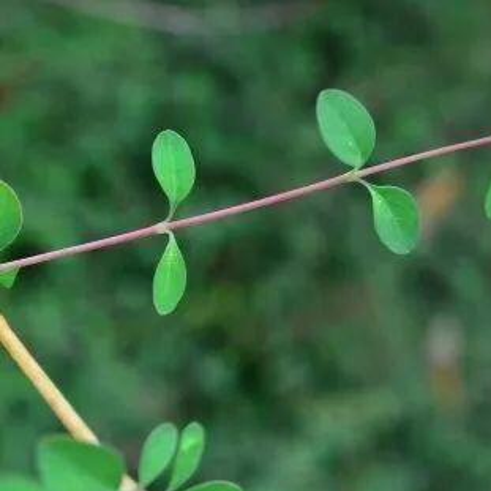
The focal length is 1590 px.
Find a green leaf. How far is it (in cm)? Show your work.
Position in the image: (172, 166)
Edges: (168, 130), (172, 213)
Size in pixels = sqrt((172 - 168)^2 + (213 - 130)^2) = 83 px
True size: about 1.8 cm
Depth = focal length * true size / size in pixels = 1590 * 1.8 / 83 = 34.5 cm
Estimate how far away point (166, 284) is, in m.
0.335
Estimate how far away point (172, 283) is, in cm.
33.6
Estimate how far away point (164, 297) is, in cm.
33.4
